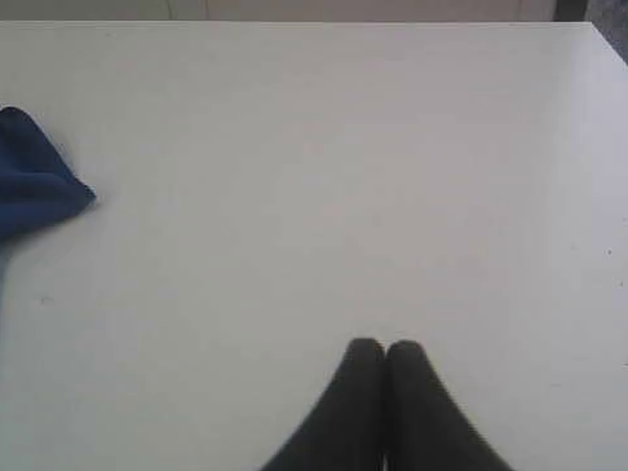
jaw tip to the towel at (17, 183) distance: 36 cm
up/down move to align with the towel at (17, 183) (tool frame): down by 5 cm
